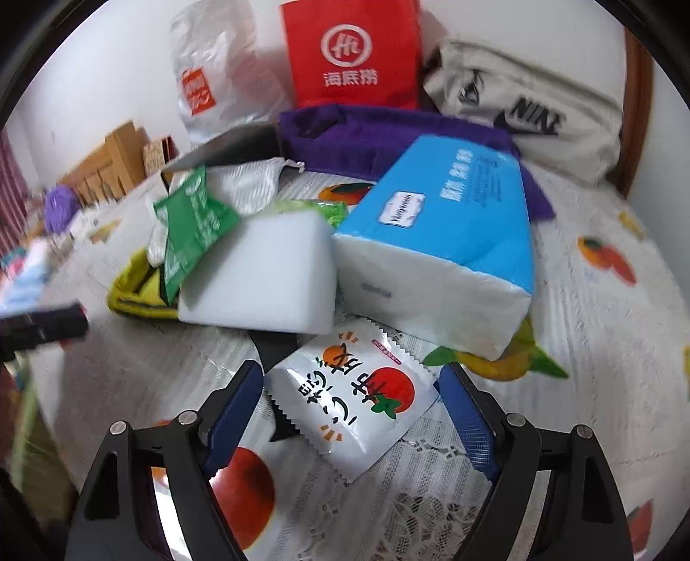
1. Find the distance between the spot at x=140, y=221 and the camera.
26.4 cm
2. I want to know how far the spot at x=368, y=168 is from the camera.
24.3 cm
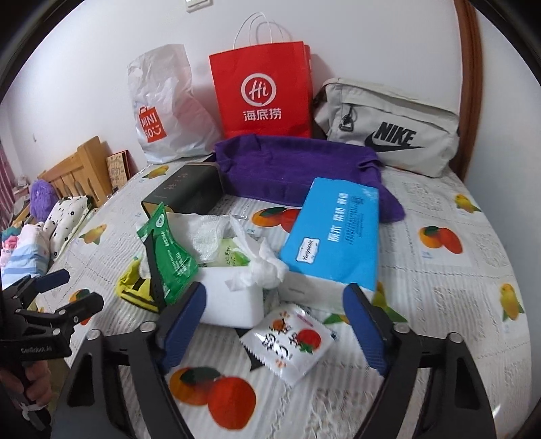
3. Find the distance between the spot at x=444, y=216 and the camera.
27.1 cm
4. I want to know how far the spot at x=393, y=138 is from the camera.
35.7 cm
